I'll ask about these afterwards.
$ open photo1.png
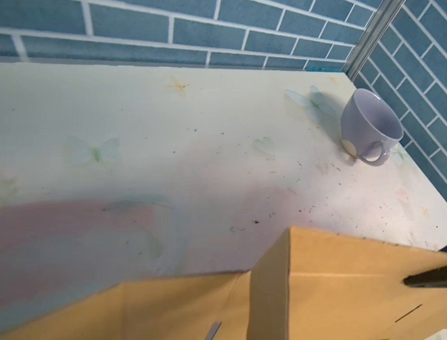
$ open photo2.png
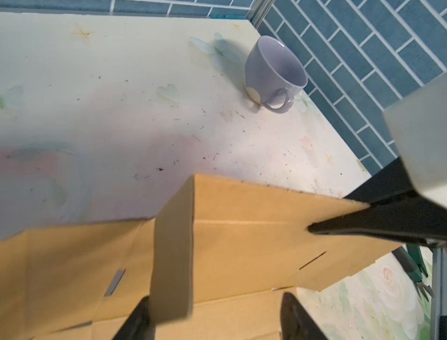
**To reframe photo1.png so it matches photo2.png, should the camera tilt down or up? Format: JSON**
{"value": "down"}

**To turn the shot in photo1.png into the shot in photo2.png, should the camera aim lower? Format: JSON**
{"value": "yes"}

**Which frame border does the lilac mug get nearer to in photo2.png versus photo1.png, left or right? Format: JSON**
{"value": "left"}

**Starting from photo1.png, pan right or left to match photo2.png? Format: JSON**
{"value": "right"}

